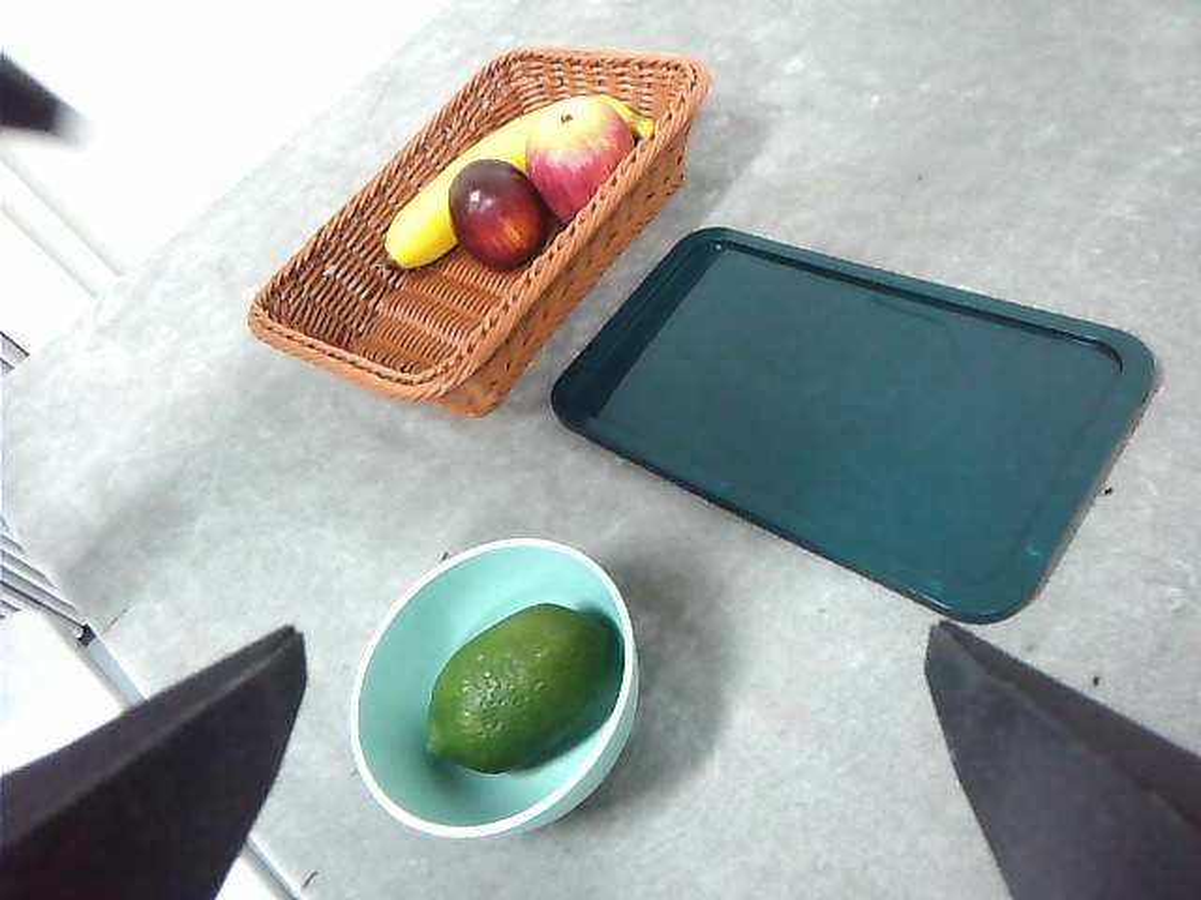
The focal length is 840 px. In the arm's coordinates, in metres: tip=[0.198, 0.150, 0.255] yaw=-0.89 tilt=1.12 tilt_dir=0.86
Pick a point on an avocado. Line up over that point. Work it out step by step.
Avocado: at (528, 685)
Going straight down, the gripper lands: below the picture
Offset right in the picture ~ -0.103 m
Offset up in the picture ~ 0.091 m
Picture right, in the arm's axes = (cos(yaw), sin(yaw)) = (cos(-0.89), sin(-0.89)) = (0.629, -0.777)
Picture up, in the arm's axes = (-sin(yaw), cos(yaw)) = (0.777, 0.629)
Move = offset right * picture right + offset up * picture up = -0.103 * (0.629, -0.777) + 0.091 * (0.777, 0.629) = (0.006, 0.137) m
Goal = tip + move = (0.198, 0.150) + (0.006, 0.137) = (0.204, 0.287) m
Length of the move = sqrt(0.006**2 + 0.137**2) = 0.137 m
Already lined up (within 0.02 m)? 0.137 >= 0.02, so no
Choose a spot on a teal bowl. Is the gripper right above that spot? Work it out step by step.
Teal bowl: at (404, 790)
Going straight down, the gripper lands: below the picture
Offset right in the picture ~ -0.152 m
Offset up in the picture ~ 0.056 m
Picture right, in the arm's axes = (cos(yaw), sin(yaw)) = (cos(-0.89), sin(-0.89)) = (0.629, -0.777)
Picture up, in the arm's axes = (-sin(yaw), cos(yaw)) = (0.777, 0.629)
Move = offset right * picture right + offset up * picture up = -0.152 * (0.629, -0.777) + 0.056 * (0.777, 0.629) = (-0.052, 0.153) m
Goal = tip + move = (0.198, 0.150) + (-0.052, 0.153) = (0.146, 0.303) m
Length of the move = sqrt((-0.052)**2 + 0.153**2) = 0.162 m
Lined up (within 0.02 m)? 0.162 >= 0.02, so no
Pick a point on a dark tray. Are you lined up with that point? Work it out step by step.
Dark tray: at (873, 402)
Going straight down, the gripper lands: below the picture
Offset right in the picture ~ 0.054 m
Offset up in the picture ~ 0.233 m
Picture right, in the arm's axes = (cos(yaw), sin(yaw)) = (cos(-0.89), sin(-0.89)) = (0.629, -0.777)
Picture up, in the arm's axes = (-sin(yaw), cos(yaw)) = (0.777, 0.629)
Move = offset right * picture right + offset up * picture up = 0.054 * (0.629, -0.777) + 0.233 * (0.777, 0.629) = (0.215, 0.105) m
Goal = tip + move = (0.198, 0.150) + (0.215, 0.105) = (0.413, 0.255) m
Length of the move = sqrt(0.215**2 + 0.105**2) = 0.239 m
Lined up (within 0.02 m)? 0.239 >= 0.02, so no
